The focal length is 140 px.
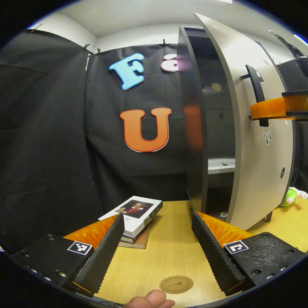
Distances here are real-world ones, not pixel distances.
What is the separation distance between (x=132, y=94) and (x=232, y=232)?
873 mm

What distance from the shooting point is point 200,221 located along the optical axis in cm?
11.4

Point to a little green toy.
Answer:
(290,196)

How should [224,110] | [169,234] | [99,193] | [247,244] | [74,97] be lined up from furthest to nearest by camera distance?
[99,193]
[74,97]
[224,110]
[169,234]
[247,244]

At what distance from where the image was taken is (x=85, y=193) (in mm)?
740

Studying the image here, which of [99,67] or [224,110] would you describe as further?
[99,67]

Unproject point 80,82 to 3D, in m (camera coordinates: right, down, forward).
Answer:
(-0.483, -0.523, 0.674)

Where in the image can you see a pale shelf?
(221,165)

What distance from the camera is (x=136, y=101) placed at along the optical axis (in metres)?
0.775

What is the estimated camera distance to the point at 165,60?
74.4 cm

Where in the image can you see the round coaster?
(176, 284)

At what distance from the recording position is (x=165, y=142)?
0.776 metres

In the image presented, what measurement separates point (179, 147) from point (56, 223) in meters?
0.908

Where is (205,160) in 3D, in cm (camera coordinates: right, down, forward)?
(13.0, 2.0, 33.1)

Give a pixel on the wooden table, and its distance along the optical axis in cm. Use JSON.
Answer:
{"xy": [166, 252], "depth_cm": 36.5}

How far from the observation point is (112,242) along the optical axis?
0.096m

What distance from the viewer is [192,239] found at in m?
0.424

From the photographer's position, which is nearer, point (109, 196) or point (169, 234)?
point (169, 234)

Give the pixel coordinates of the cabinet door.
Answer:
(256,141)

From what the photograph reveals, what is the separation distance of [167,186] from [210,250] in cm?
73.2

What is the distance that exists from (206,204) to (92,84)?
1.026 metres

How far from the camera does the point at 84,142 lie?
2.468 ft
